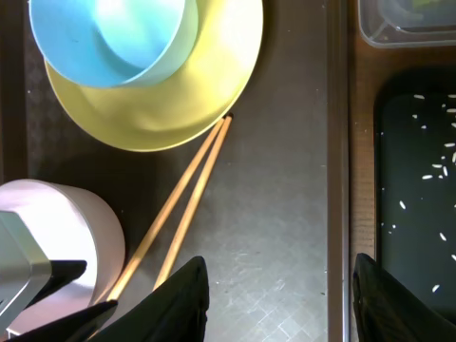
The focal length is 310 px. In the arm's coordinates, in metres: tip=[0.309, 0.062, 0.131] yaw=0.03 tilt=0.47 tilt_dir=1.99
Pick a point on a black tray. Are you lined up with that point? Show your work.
Black tray: pixel (413, 253)
Where the gripper would land: (310, 216)
Offset right in the image ~ 0.073 m
Offset up in the image ~ -0.024 m
Image right, in the arm's axes = (cos(yaw), sin(yaw)) = (cos(0.03), sin(0.03)) = (1.000, 0.030)
Image up, in the arm's axes = (-sin(yaw), cos(yaw)) = (-0.030, 1.000)
Move = offset right * image right + offset up * image up = 0.073 * (1.000, 0.030) + (-0.024) * (-0.030, 1.000) = (0.074, -0.022) m
Goal = tip + move = (0.309, 0.062) + (0.074, -0.022) = (0.383, 0.040) m
Length of the move = sqrt(0.074**2 + (-0.022)**2) = 0.077 m
Lined up (within 0.02 m)? 0.077 >= 0.02, so no
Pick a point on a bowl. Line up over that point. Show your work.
Bowl: pixel (116, 43)
Where the gripper would land: (310, 216)
Offset right in the image ~ -0.162 m
Offset up in the image ~ 0.140 m
Image right, in the arm's axes = (cos(yaw), sin(yaw)) = (cos(0.03), sin(0.03)) = (1.000, 0.030)
Image up, in the arm's axes = (-sin(yaw), cos(yaw)) = (-0.030, 1.000)
Move = offset right * image right + offset up * image up = -0.162 * (1.000, 0.030) + 0.140 * (-0.030, 1.000) = (-0.166, 0.135) m
Goal = tip + move = (0.309, 0.062) + (-0.166, 0.135) = (0.143, 0.197) m
Length of the move = sqrt((-0.166)**2 + 0.135**2) = 0.214 m
Lined up before moving (within 0.02 m)? 0.214 >= 0.02, so no
